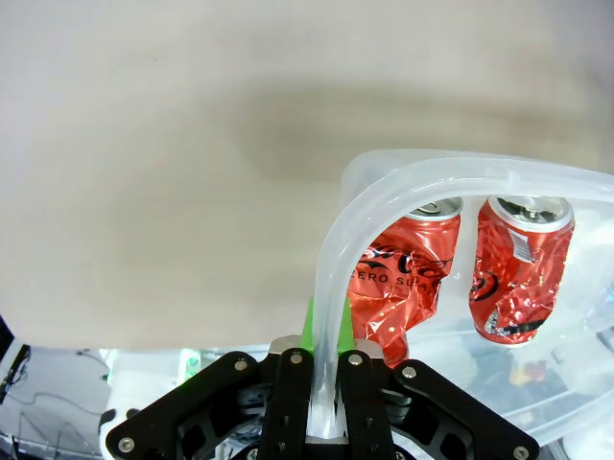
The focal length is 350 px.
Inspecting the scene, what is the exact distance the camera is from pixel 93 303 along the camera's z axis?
0.365 meters

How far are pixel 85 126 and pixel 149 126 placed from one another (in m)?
0.066

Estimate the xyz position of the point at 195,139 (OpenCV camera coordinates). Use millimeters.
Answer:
(-99, -85, 290)

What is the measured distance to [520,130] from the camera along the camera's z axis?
31.6 cm

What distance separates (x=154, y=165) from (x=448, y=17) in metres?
0.303

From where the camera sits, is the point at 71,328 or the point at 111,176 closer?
the point at 111,176

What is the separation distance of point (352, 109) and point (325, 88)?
31mm

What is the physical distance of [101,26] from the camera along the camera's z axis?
0.225 metres

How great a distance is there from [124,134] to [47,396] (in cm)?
251.0

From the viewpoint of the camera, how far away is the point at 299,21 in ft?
0.820

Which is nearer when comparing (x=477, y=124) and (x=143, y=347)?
(x=477, y=124)

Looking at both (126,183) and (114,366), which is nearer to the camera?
(126,183)

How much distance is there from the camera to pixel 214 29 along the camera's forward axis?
0.245 meters

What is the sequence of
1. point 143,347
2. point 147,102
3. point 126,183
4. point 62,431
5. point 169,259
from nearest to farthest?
point 147,102 < point 126,183 < point 169,259 < point 143,347 < point 62,431

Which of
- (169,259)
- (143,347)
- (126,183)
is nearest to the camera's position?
(126,183)

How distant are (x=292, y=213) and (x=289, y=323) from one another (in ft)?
0.479

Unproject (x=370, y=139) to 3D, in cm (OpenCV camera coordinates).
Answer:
(5.9, -8.8, 30.8)

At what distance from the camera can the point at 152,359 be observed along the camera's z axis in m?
0.522

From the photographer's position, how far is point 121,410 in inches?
16.57

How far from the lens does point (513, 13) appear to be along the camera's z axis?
25.2 centimetres

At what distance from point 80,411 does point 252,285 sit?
2.382m

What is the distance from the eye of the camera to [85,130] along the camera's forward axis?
269 mm

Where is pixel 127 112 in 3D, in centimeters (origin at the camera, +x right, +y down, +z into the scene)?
(-16.0, -10.9, 26.8)
